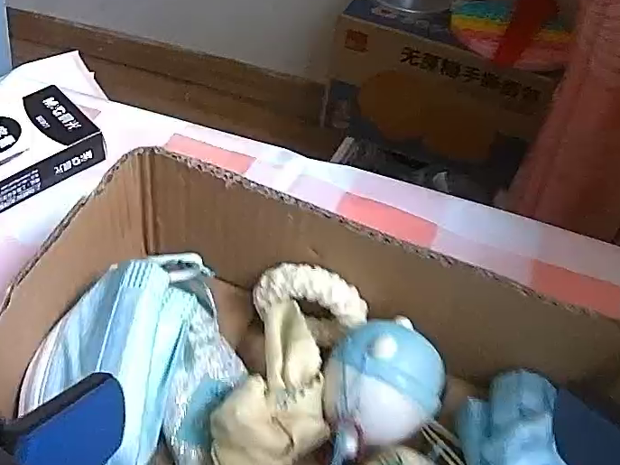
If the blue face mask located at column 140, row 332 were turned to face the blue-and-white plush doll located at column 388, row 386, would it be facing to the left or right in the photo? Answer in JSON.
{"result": "right"}
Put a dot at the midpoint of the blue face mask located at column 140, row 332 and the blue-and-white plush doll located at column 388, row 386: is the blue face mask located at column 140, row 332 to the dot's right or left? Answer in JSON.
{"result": "left"}
